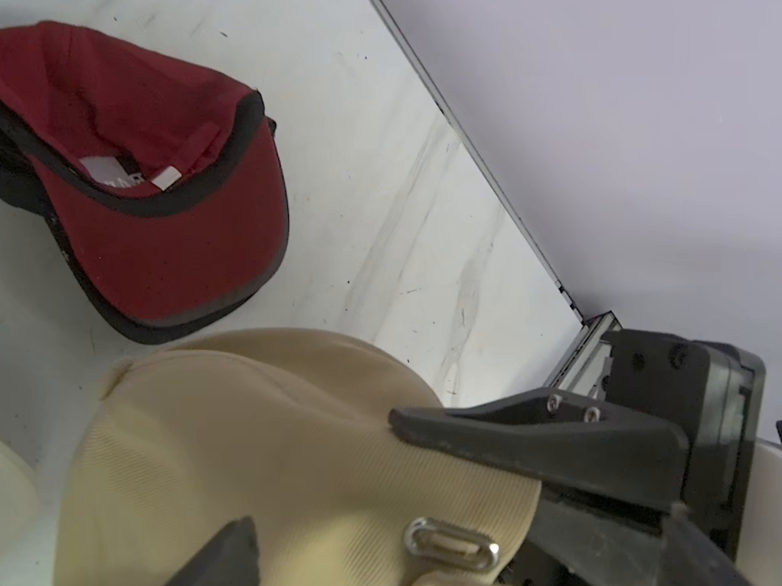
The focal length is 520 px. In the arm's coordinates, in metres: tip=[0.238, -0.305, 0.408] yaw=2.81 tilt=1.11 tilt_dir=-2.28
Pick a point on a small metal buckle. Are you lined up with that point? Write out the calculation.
Small metal buckle: pixel (438, 541)
Spot straight below the gripper: (345, 558)
Offset right in the image ≈ 0.021 m
Offset up in the image ≈ 0.003 m
Image right, in the arm's axes = (cos(yaw), sin(yaw)) = (cos(2.81), sin(2.81)) = (-0.946, 0.326)
Image up, in the arm's axes = (-sin(yaw), cos(yaw)) = (-0.326, -0.946)
Move = offset right × image right + offset up × image up = 0.021 × (-0.946, 0.326) + 0.003 × (-0.326, -0.946) = (-0.021, 0.004) m
New position = tip + move = (0.238, -0.305) + (-0.021, 0.004) = (0.217, -0.301) m
Distance to move = √((-0.021)² + 0.004²) = 0.021 m
Lined up (within 0.02 m)? 0.021 ≥ 0.02, so no
